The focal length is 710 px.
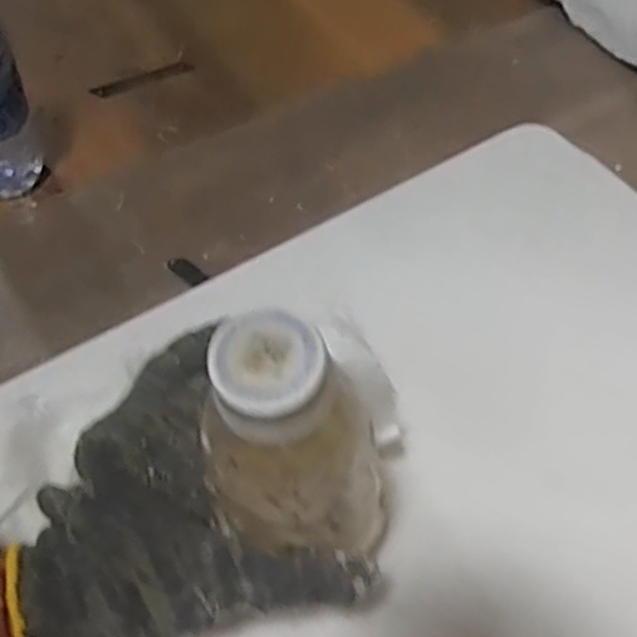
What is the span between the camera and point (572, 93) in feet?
2.211

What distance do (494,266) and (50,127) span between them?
1.299 feet

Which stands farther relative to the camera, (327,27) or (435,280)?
(327,27)

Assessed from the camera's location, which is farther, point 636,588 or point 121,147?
point 121,147

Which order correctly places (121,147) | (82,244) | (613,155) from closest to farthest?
(82,244)
(121,147)
(613,155)

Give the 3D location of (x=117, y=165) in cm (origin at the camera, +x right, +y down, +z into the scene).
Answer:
(-15.8, -12.1, 55.9)

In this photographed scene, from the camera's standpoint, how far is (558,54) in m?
0.696

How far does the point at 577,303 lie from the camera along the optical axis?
41.7 cm

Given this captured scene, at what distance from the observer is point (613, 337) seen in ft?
1.354

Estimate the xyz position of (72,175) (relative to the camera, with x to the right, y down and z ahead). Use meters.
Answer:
(-0.192, -0.111, 0.552)

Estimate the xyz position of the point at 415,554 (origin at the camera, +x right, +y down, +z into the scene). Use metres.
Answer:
(0.043, 0.105, 0.315)

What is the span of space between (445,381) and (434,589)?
0.353 feet

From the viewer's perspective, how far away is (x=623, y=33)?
0.692 m

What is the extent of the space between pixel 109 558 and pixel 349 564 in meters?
0.082

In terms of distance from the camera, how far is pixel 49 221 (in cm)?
52.0

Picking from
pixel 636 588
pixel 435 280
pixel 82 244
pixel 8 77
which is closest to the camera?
pixel 636 588

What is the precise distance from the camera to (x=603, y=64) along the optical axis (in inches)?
27.35

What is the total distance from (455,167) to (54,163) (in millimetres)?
320

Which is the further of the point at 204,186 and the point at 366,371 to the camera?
the point at 204,186

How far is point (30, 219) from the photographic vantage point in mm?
519

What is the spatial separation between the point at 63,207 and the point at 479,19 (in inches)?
17.54

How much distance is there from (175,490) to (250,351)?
0.101m

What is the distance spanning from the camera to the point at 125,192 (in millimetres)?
541
